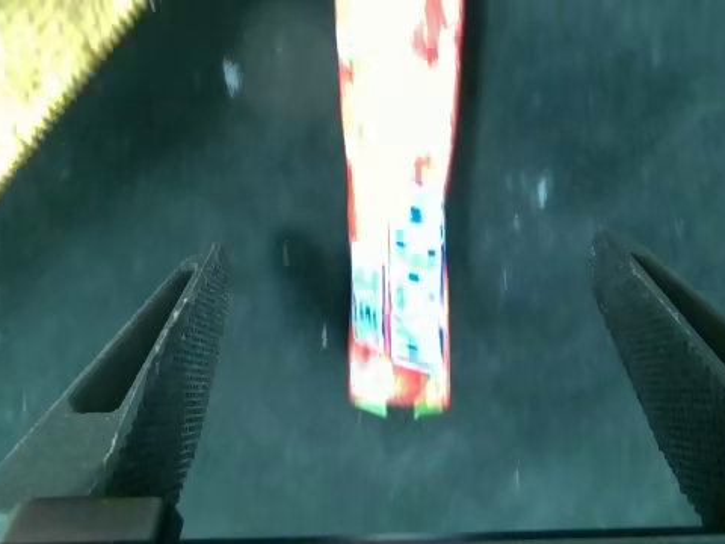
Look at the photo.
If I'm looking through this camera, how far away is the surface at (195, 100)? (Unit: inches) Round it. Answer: Roughly 5 in.
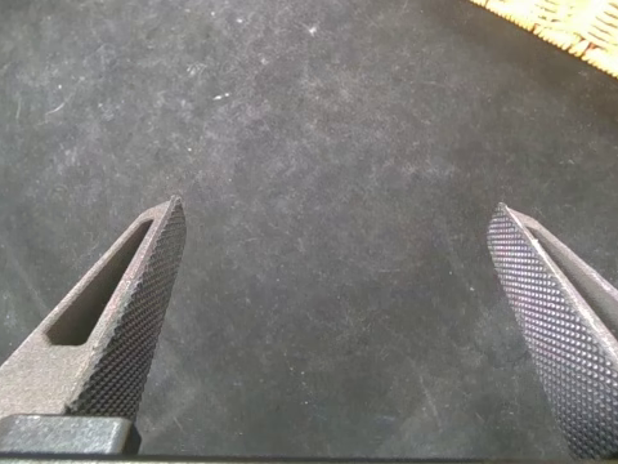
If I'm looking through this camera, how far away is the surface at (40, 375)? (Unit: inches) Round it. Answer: Roughly 3 in.
